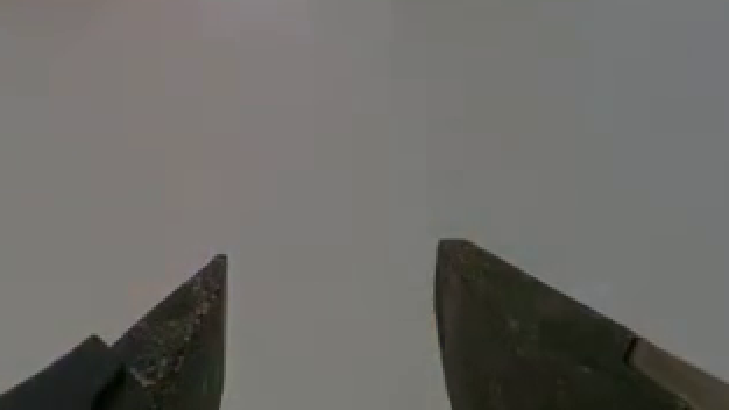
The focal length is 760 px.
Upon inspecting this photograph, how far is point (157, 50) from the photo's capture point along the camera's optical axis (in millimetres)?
436

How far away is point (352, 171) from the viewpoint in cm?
35.8

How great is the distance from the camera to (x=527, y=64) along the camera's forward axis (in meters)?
0.38

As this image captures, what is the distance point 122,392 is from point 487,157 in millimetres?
300

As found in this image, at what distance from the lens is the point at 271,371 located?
12.09 inches

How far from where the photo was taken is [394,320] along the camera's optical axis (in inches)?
12.29

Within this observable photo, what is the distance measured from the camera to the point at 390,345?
1.005 feet

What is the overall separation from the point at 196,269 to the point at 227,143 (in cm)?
7.4

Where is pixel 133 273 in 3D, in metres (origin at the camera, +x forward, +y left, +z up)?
(0.346, 0.109, -0.033)

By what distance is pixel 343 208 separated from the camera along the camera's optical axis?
34.8cm

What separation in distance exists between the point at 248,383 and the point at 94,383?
0.25 m

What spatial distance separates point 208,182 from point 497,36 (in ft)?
0.54

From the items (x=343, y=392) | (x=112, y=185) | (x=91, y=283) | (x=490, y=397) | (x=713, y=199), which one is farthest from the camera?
(x=112, y=185)

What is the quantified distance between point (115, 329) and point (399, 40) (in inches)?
8.16

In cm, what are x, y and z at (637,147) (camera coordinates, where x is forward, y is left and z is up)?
(34.1, -11.4, 2.5)

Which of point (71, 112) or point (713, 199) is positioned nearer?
point (713, 199)

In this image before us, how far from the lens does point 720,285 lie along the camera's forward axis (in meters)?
0.30

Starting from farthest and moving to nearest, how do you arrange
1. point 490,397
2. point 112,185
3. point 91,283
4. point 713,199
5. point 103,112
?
point 103,112 → point 112,185 → point 91,283 → point 713,199 → point 490,397

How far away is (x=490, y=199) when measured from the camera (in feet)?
1.11

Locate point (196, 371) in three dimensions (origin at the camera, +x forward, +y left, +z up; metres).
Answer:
(0.080, 0.018, -0.018)

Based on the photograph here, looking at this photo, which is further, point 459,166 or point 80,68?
point 80,68

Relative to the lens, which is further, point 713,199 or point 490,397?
point 713,199
